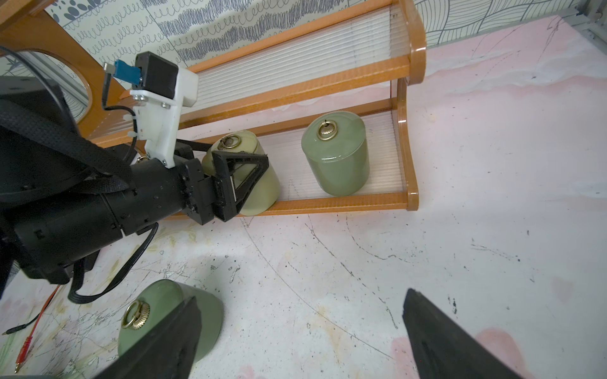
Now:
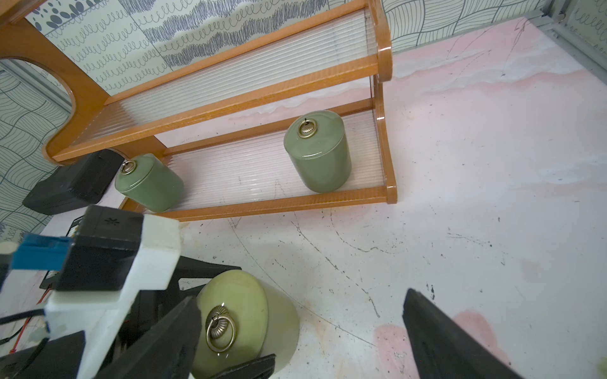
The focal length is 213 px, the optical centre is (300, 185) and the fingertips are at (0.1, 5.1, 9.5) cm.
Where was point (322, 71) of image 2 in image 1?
[348, 72]
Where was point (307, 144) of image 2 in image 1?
[326, 147]
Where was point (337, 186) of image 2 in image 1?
[354, 189]
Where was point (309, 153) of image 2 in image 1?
[329, 155]
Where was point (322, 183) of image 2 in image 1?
[339, 187]
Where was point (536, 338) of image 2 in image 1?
[569, 363]
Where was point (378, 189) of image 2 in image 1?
[397, 195]
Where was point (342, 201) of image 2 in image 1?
[359, 205]
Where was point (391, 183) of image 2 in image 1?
[413, 189]
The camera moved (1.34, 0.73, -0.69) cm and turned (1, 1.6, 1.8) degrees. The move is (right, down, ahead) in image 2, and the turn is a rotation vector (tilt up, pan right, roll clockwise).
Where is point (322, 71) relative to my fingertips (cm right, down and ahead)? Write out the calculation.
Same point in image 1: (348, 72)
Lens distortion: small
With the camera's turn undone = (348, 72) rotated by (-1, -1.6, -1.8) degrees = (338, 76)
Disparity in x = 338 - 322 = 16 px
Pixels from centre = 338 - 300 = 38 px
Depth = (focal length × move right - pixels from centre × move ahead) / disparity = (213 × 1.34 - 38 × (-0.69)) / 16 = (285.42 - (-26.22)) / 16 = 311.64 / 16 = 19.5 cm
Right of the camera ≈ 2.0 cm
Down from the camera ≈ -9.8 cm
From the fingertips = (right, down, depth) - fingertips = (2.0, -9.8, 19.5) - (0.1, 5.1, 9.5) = (1.9, -14.9, 10.0) cm
Would closing now pinch that exact spot? no
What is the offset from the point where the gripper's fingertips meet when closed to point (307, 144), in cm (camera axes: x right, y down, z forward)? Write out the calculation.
Same point in image 1: (326, 147)
Lens distortion: small
With the camera's turn undone = (326, 147) rotated by (-1, -1.6, -1.8) degrees = (319, 150)
Disparity in x = 319 - 307 = 12 px
Pixels from centre = 319 - 300 = 19 px
Depth = (focal length × move right - pixels from centre × move ahead) / disparity = (213 × 1.34 - 19 × (-0.69)) / 12 = (285.42 - (-13.11)) / 12 = 298.53 / 12 = 24.9 cm
Right of the camera ≈ 0.8 cm
Down from the camera ≈ -4.4 cm
From the fingertips = (right, down, depth) - fingertips = (0.8, -4.4, 24.9) - (0.1, 5.1, 9.5) = (0.7, -9.5, 15.4) cm
Would closing now pinch that exact spot? no
